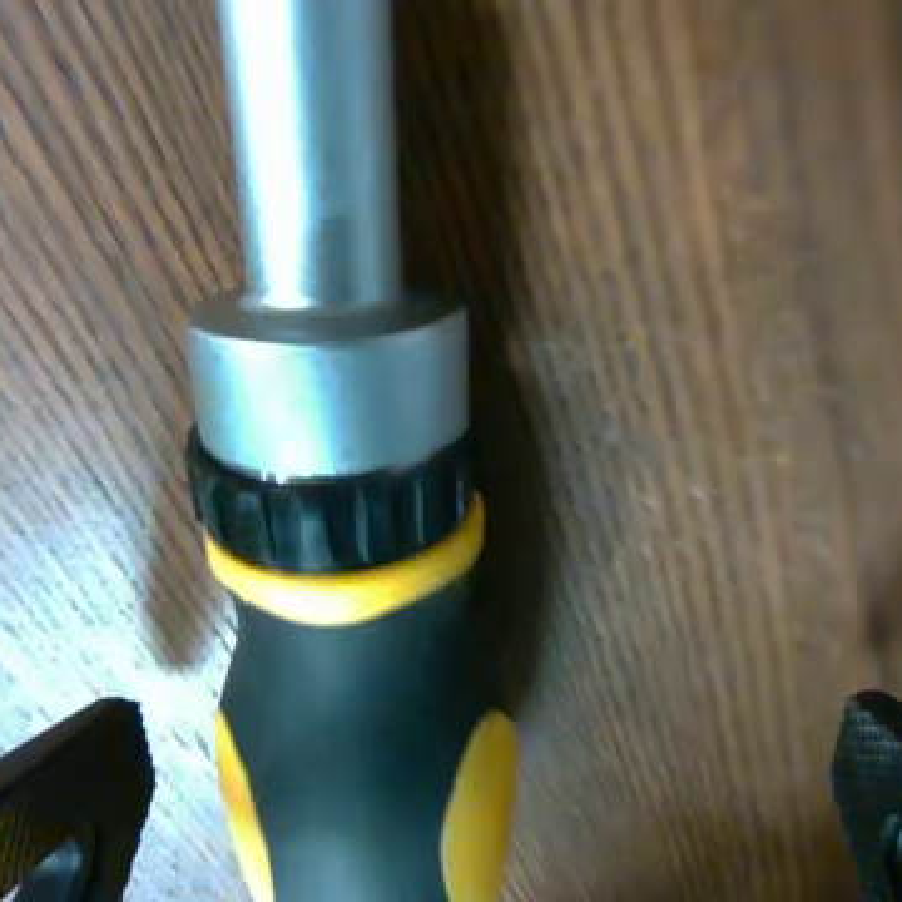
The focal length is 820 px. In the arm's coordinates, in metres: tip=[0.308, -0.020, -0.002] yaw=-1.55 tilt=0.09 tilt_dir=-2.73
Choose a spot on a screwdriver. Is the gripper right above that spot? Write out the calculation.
Screwdriver: at (364, 730)
Where the gripper would land: (491, 740)
Gap right in the picture ≈ -0.012 m
Gap up in the picture ≈ 0.020 m
Picture right, in the arm's axes = (cos(yaw), sin(yaw)) = (cos(-1.55), sin(-1.55)) = (0.021, -1.000)
Picture up, in the arm's axes = (-sin(yaw), cos(yaw)) = (1.000, 0.021)
Move = gap right × picture right + gap up × picture up = -0.012 × (0.021, -1.000) + 0.020 × (1.000, 0.021) = (0.020, 0.012) m
New position = tip + move = (0.308, -0.020) + (0.020, 0.012) = (0.328, -0.008) m
Distance to move = √(0.020² + 0.012²) = 0.023 m
Lined up (within 0.02 m)? 0.023 ≥ 0.02, so no
